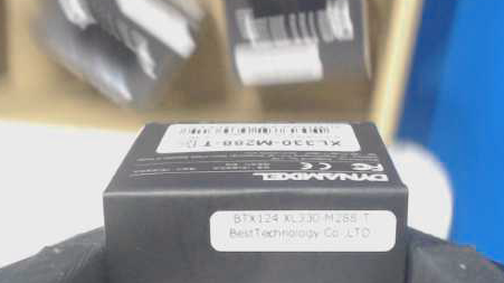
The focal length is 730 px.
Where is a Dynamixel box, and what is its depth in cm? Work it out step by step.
Position in the image: (256, 233)
Endpoints: (109, 256), (404, 264)
Size in the image = √((404 - 109)² + (264 - 256)²) = 295 px
Real size ≈ 5.4 cm
Distance from the camera = focal length × real size / size in the image = 730 × 5.4 / 295 = 13.4 cm
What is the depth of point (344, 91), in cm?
35.9
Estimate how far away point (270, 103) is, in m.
0.37
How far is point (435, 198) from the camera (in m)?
0.34
